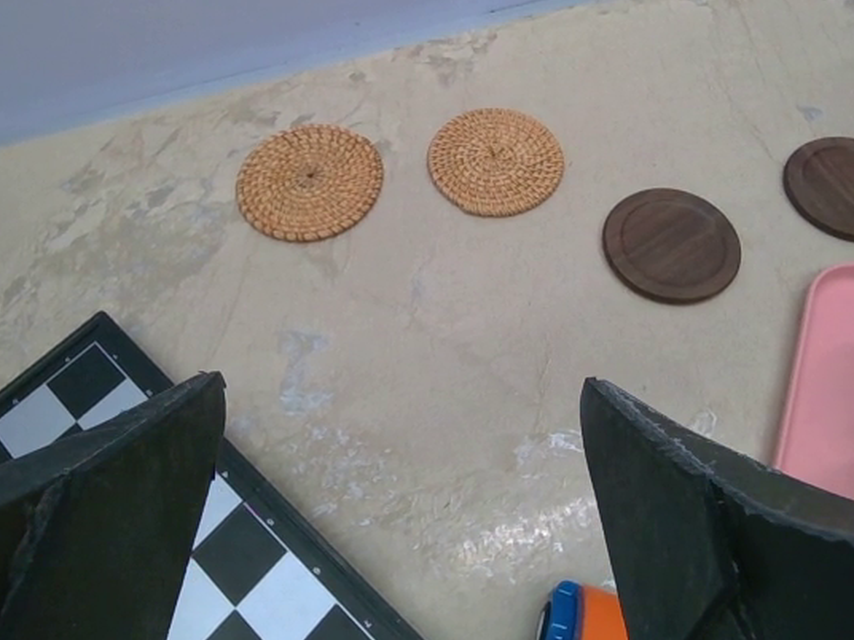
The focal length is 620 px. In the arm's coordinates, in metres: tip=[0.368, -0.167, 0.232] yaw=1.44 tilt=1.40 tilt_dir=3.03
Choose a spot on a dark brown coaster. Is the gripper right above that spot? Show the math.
Dark brown coaster: at (671, 245)
Going straight down, the gripper lands at: (443, 549)
Error right in the image ≈ 0.154 m
Error up in the image ≈ 0.185 m
Image right, in the arm's axes = (cos(yaw), sin(yaw)) = (cos(1.44), sin(1.44)) = (0.130, 0.991)
Image up, in the arm's axes = (-sin(yaw), cos(yaw)) = (-0.991, 0.130)
Move = error right × image right + error up × image up = 0.154 × (0.130, 0.991) + 0.185 × (-0.991, 0.130) = (-0.163, 0.177) m
Goal = tip + move = (0.368, -0.167) + (-0.163, 0.177) = (0.205, 0.010) m
Distance to move = √((-0.163)² + 0.177²) = 0.241 m
Lined up (within 0.02 m)? 0.241 ≥ 0.02, so no
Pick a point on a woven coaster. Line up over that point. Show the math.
Woven coaster: at (494, 158)
Going straight down, the gripper lands at: (443, 549)
Error right in the image ≈ 0.041 m
Error up in the image ≈ 0.265 m
Image right, in the arm's axes = (cos(yaw), sin(yaw)) = (cos(1.44), sin(1.44)) = (0.130, 0.991)
Image up, in the arm's axes = (-sin(yaw), cos(yaw)) = (-0.991, 0.130)
Move = error right × image right + error up × image up = 0.041 × (0.130, 0.991) + 0.265 × (-0.991, 0.130) = (-0.257, 0.075) m
Goal = tip + move = (0.368, -0.167) + (-0.257, 0.075) = (0.111, -0.092) m
Distance to move = √((-0.257)² + 0.075²) = 0.268 m
Already lined up (within 0.02 m)? 0.268 ≥ 0.02, so no
